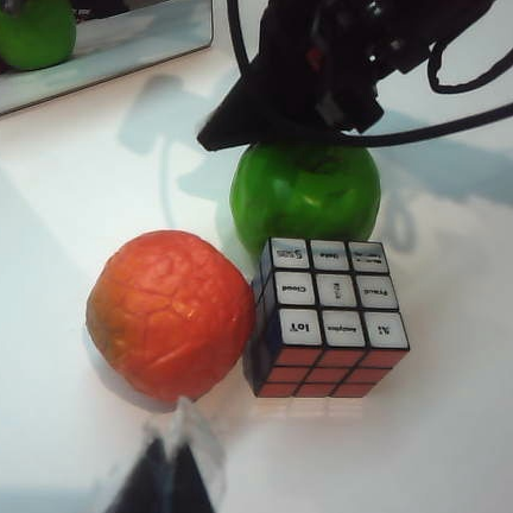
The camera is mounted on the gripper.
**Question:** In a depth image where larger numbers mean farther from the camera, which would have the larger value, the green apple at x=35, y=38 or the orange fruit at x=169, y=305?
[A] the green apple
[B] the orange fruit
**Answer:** [A] the green apple

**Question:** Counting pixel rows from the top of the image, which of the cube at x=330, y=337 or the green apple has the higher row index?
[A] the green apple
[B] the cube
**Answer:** [B] the cube

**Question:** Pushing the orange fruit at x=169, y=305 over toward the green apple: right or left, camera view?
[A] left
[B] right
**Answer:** [A] left

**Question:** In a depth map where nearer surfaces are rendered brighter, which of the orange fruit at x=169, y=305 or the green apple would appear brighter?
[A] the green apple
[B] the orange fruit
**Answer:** [B] the orange fruit

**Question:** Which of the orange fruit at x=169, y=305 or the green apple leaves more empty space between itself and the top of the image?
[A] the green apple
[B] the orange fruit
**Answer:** [B] the orange fruit

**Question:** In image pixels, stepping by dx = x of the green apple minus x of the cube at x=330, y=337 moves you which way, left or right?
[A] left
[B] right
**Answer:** [A] left

